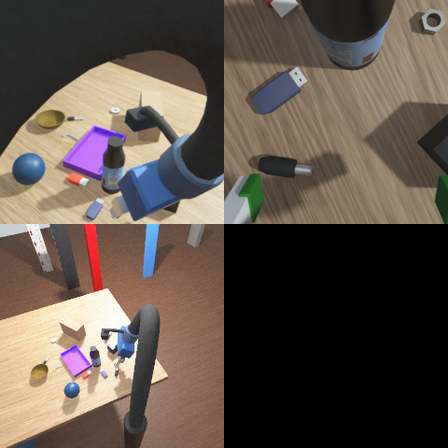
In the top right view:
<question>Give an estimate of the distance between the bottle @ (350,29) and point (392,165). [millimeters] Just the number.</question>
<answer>123</answer>
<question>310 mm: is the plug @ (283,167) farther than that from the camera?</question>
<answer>No.</answer>
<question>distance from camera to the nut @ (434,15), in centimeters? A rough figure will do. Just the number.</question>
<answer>19</answer>
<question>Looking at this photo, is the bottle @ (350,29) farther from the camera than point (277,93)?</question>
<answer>No.</answer>
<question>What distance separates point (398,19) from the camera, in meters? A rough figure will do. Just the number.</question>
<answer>0.20</answer>
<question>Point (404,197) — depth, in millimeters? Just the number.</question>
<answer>197</answer>
